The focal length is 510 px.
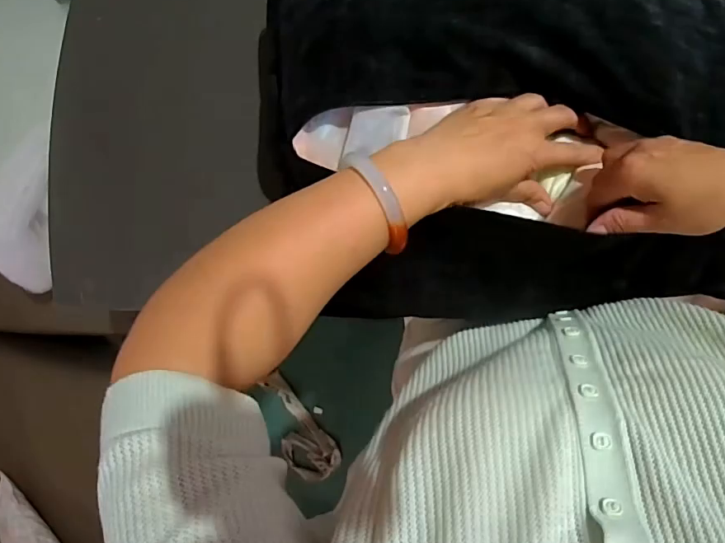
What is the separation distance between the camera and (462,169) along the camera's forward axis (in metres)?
0.312

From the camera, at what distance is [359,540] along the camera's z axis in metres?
0.204

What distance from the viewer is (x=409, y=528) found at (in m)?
0.200

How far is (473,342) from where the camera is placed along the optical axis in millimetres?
373

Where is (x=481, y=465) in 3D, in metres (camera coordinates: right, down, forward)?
(0.051, 0.092, 0.222)

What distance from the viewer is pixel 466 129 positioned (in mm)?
337

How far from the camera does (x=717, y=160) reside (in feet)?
0.755

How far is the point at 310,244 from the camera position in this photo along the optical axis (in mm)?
275

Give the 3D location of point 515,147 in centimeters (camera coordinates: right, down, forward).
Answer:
(10.2, -8.5, 32.7)

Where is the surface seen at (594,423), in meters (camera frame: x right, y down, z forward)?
(0.111, 0.078, 0.226)

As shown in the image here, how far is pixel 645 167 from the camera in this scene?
25.5cm

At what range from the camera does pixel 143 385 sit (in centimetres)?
22.1
